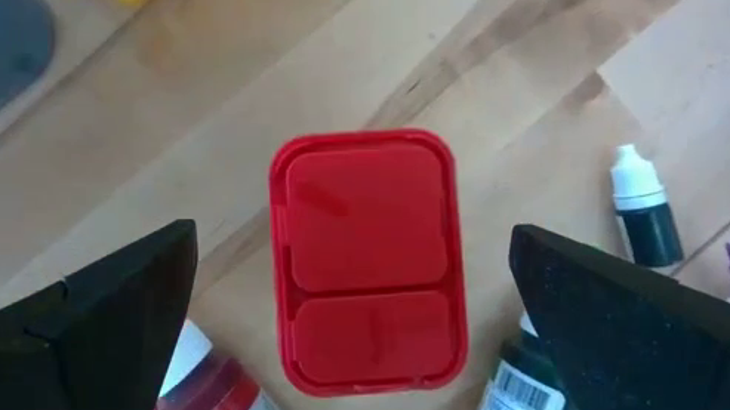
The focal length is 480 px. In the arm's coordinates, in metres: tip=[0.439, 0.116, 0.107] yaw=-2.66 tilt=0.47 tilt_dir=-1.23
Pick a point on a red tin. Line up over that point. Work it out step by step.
Red tin: at (367, 256)
Where the gripper would land: (352, 240)
Gap right in the picture ≈ 0.004 m
Gap up in the picture ≈ -0.004 m
Picture right, in the arm's axes = (cos(yaw), sin(yaw)) = (cos(-2.66), sin(-2.66)) = (-0.886, -0.463)
Picture up, in the arm's axes = (-sin(yaw), cos(yaw)) = (0.463, -0.886)
Move = gap right × picture right + gap up × picture up = 0.004 × (-0.886, -0.463) + (-0.004) × (0.463, -0.886) = (-0.005, 0.002) m
New position = tip + move = (0.439, 0.116) + (-0.005, 0.002) = (0.434, 0.118) m
Length of the move = √((-0.005)² + 0.002²) = 0.005 m
Lined up to begin with (within 0.02 m)? 0.005 < 0.02, so yes
